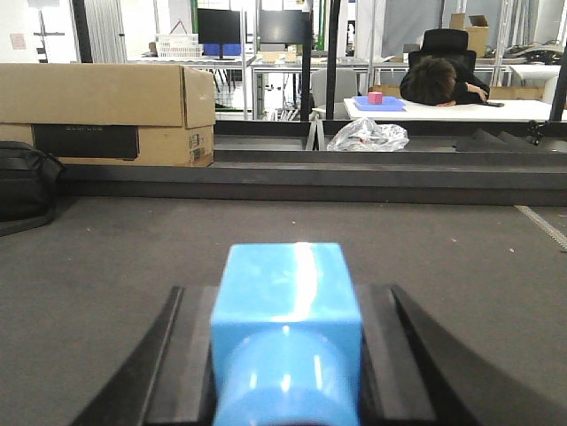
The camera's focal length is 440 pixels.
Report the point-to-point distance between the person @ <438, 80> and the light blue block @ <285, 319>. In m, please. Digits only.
2.300
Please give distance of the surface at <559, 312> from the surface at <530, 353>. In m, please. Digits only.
0.110
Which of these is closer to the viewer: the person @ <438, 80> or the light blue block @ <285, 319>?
light blue block
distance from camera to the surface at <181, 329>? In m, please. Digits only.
0.090
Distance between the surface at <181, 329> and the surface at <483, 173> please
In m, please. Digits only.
0.923
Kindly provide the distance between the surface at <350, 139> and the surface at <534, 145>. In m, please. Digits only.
0.714
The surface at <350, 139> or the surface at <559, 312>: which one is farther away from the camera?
surface at <350, 139>
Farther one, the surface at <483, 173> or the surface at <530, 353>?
surface at <483, 173>
